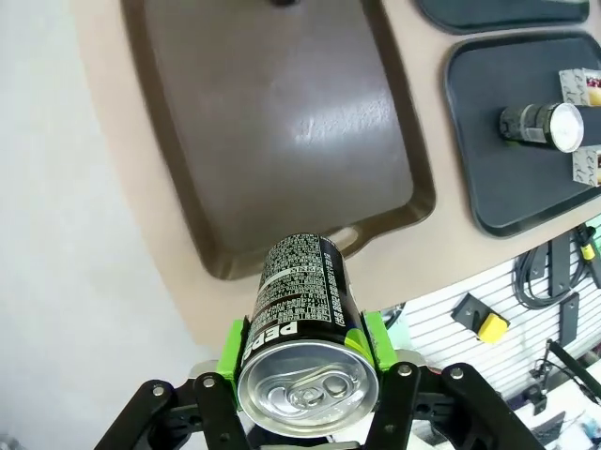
depth at the surface at (281,39): 13.5 in
the surface at (362,204) depth value: 15.8 in
depth at the surface at (377,22): 13.0 in
Euclidean the surface at (550,87)–the surface at (251,159): 16.8 in
the surface at (126,39) z-depth: 12.4 in
the surface at (196,45) camera depth: 13.4 in
range the surface at (281,39) to the surface at (196,45): 3.9 in
